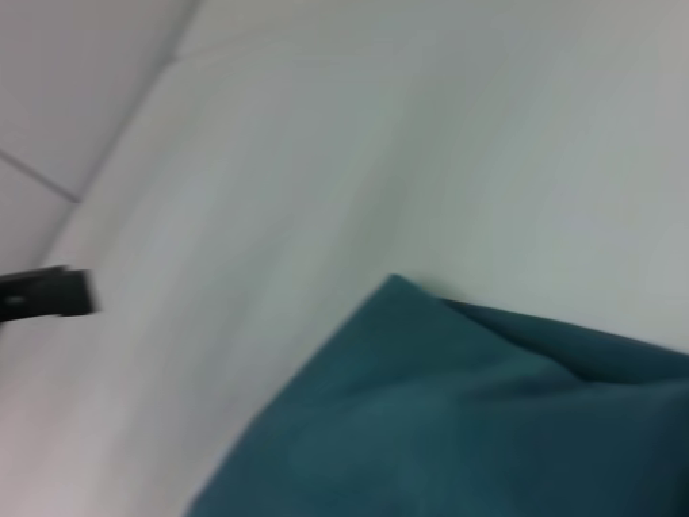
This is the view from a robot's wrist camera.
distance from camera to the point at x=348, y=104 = 0.558 m
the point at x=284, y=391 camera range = 0.419 m
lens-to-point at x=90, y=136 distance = 0.903 m
